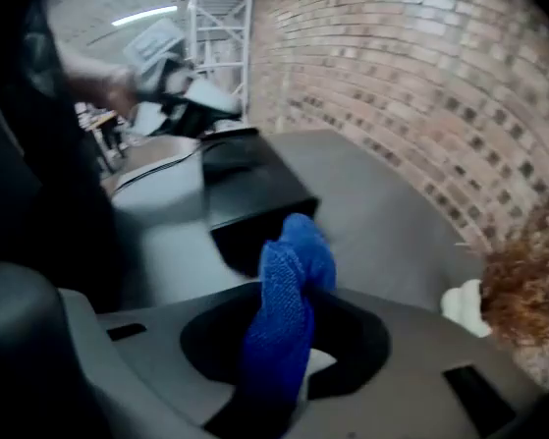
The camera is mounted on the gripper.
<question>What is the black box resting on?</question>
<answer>A grey table</answer>
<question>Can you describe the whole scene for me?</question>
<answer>A blue textured, cloth-like item stands up in front of a dark opening in a grey surface, with a black box on a grey table behind it. A brick wall curves along the right side, and a person in dark clothing is on the left near some blurry equipment. Something reddish-brown and frizzy is at the right edge.</answer>
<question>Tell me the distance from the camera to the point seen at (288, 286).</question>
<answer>0.086 metres</answer>
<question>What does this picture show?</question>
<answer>It shows a close-up view of a blue cloth-like item in front of a grey table with a black box on it, beside a brick wall.</answer>
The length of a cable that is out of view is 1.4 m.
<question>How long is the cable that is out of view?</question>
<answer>1.4 m</answer>
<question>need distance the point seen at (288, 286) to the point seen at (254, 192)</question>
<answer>0.130 metres</answer>
